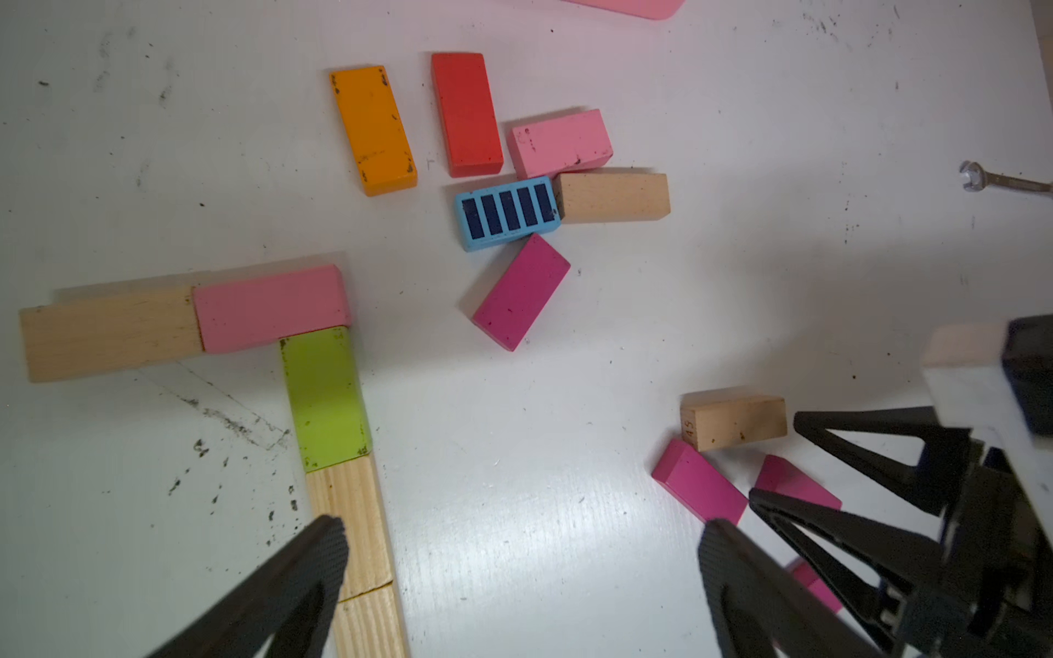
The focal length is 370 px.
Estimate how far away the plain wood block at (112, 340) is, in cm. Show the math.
Physical size: about 3.0 cm
Edge pixels: (106, 297), (117, 370)
Size in pixels = sqrt((117 - 106)^2 + (370 - 297)^2) = 74 px
Depth = focal length * physical size / size in pixels = 370 * 3.0 / 74 = 15.0 cm
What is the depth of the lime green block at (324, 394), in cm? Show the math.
Physical size: about 5.9 cm
Edge pixels: (312, 332), (339, 462)
Size in pixels = sqrt((339 - 312)^2 + (462 - 332)^2) = 133 px
Depth = focal length * physical size / size in pixels = 370 * 5.9 / 133 = 16.4 cm
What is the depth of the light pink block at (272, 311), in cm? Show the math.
Physical size: about 2.8 cm
Edge pixels: (266, 276), (277, 340)
Size in pixels = sqrt((277 - 266)^2 + (340 - 276)^2) = 65 px
Depth = focal length * physical size / size in pixels = 370 * 2.8 / 65 = 15.9 cm
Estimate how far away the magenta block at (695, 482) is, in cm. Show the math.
Physical size: about 6.2 cm
Edge pixels: (663, 454), (738, 520)
Size in pixels = sqrt((738 - 663)^2 + (520 - 454)^2) = 100 px
Depth = focal length * physical size / size in pixels = 370 * 6.2 / 100 = 22.9 cm
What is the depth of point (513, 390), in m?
0.21
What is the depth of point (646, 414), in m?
0.23
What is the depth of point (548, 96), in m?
0.23
